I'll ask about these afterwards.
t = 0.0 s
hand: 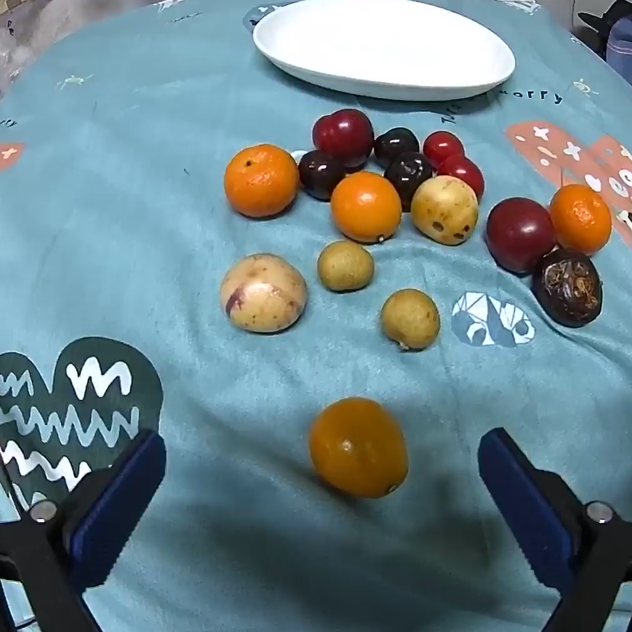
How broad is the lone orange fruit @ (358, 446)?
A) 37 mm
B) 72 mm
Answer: A) 37 mm
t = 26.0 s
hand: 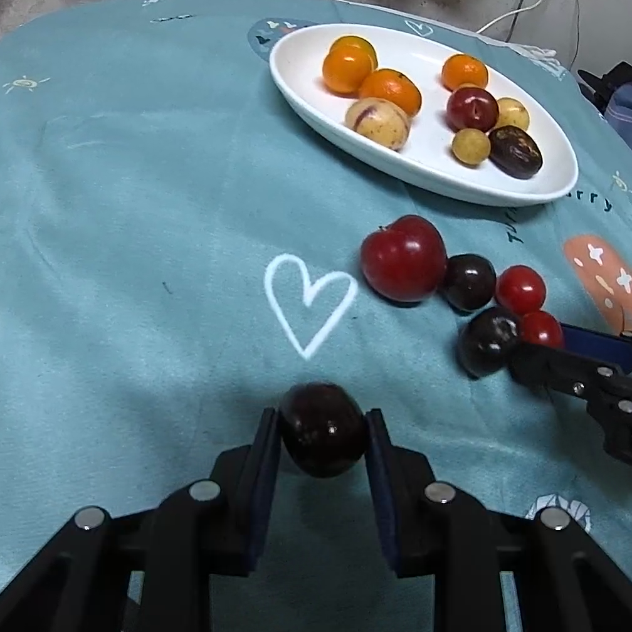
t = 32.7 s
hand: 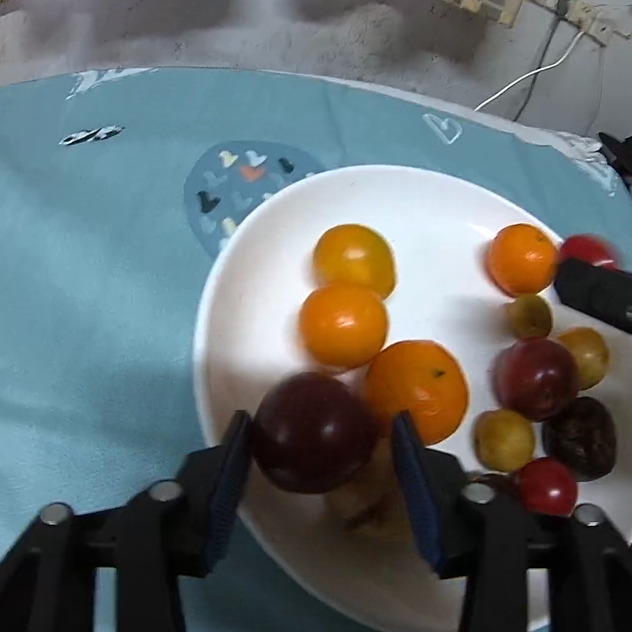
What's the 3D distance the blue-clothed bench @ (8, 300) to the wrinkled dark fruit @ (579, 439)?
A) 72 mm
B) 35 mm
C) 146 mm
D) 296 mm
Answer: D) 296 mm
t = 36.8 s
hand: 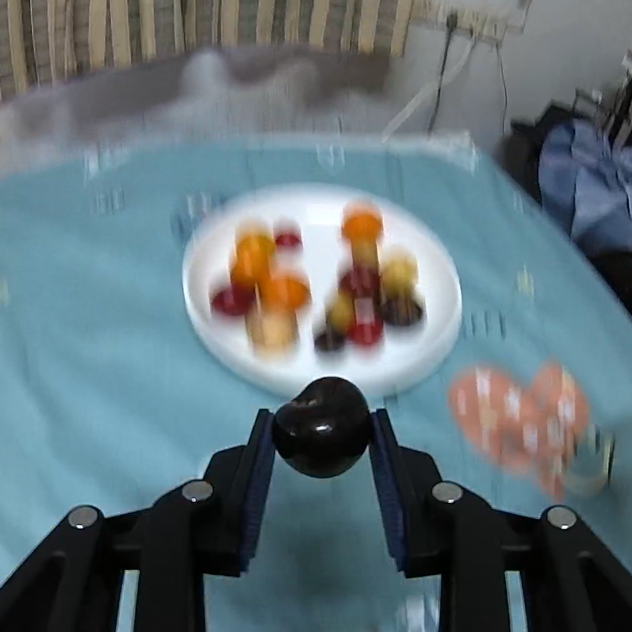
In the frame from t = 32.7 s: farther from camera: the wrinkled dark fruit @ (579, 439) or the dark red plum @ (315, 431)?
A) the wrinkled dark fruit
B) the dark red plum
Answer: A) the wrinkled dark fruit
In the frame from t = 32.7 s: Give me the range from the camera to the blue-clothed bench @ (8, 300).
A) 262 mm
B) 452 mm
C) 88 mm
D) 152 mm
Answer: D) 152 mm
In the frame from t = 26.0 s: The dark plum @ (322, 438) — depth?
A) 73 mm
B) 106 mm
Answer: B) 106 mm
